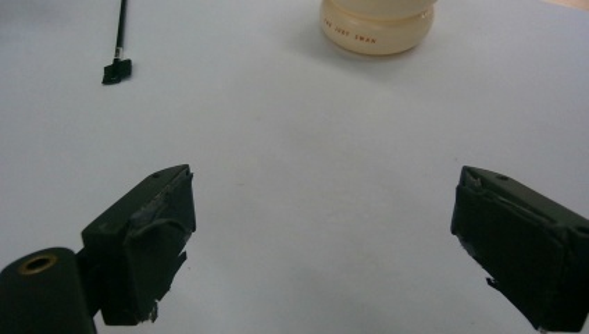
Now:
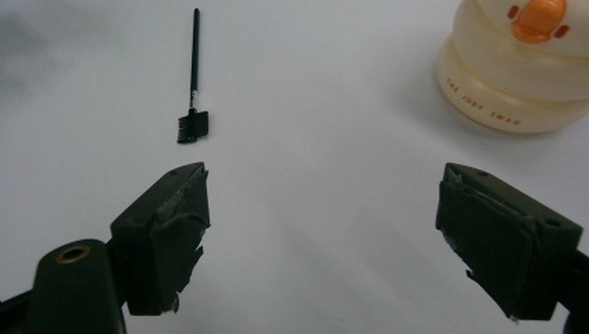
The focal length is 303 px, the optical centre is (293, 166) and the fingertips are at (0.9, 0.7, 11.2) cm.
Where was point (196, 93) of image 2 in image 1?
[121, 48]
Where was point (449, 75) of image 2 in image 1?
[325, 16]
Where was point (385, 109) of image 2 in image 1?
[282, 50]
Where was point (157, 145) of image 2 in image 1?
[83, 85]
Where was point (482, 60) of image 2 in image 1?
out of view
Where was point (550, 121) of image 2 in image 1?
[408, 39]
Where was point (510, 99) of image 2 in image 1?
[373, 26]
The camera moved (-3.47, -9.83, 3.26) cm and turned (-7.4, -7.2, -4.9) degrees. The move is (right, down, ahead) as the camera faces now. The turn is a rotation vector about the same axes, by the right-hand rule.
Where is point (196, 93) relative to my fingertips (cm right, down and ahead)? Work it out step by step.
Match in image 1: (121, 48)
Lens distortion: small
With the camera's turn undone = (121, 48) rotated by (7.4, 7.2, 4.9) degrees = (171, -4)
Disparity in y = -4 - 93 = -97 px
Pixels from centre = -4 - 166 = -170 px
Depth = (focal length * move down - pixels from centre * move ahead) / disparity = (303 * (-9.83) - (-170) * 3.26) / (-97) = (-2978.49 - (-554.2)) / (-97) = -2424.29 / (-97) = 25.0 cm
Right of the camera = (x - centre x) * depth / focal length = (196 - 293) * 25.0 / 303 = -8.0 cm
Down from the camera = (y - centre y) * depth / focal length = (93 - 166) * 25.0 / 303 = -6.0 cm
Offset = (right, down, depth) - fingertips = (-8.0, -6.0, 25.0) - (0.9, 0.7, 11.2) = (-8.9, -6.7, 13.8) cm
Would closing now pinch that exact spot? no
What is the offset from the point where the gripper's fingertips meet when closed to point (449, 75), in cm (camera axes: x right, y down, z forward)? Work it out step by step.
Match in image 1: (325, 16)
Lens distortion: small
With the camera's turn undone = (325, 16) rotated by (7.4, 7.2, 4.9) degrees = (384, -36)
Disparity in y = -36 - 75 = -111 px
Pixels from centre = -36 - 166 = -202 px
Depth = (focal length * move down - pixels from centre * move ahead) / disparity = (303 * (-9.83) - (-202) * 3.26) / (-111) = (-2978.49 - (-658.52)) / (-111) = -2319.97 / (-111) = 20.9 cm
Right of the camera = (x - centre x) * depth / focal length = (449 - 293) * 20.9 / 303 = 10.8 cm
Down from the camera = (y - centre y) * depth / focal length = (75 - 166) * 20.9 / 303 = -6.3 cm
Offset = (right, down, depth) - fingertips = (10.8, -6.3, 20.9) - (0.9, 0.7, 11.2) = (9.9, -7.0, 9.7) cm
Would closing now pinch that exact spot? no
